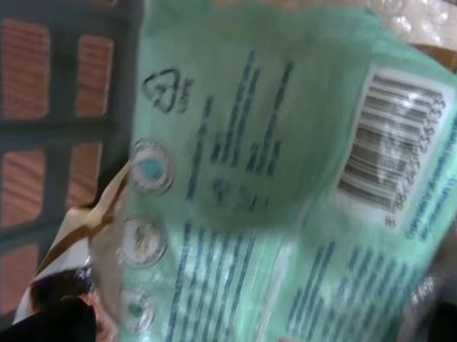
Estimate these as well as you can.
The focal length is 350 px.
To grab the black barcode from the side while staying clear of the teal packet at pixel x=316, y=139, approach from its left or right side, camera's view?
right
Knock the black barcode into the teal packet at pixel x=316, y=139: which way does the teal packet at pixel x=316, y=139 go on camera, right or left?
left
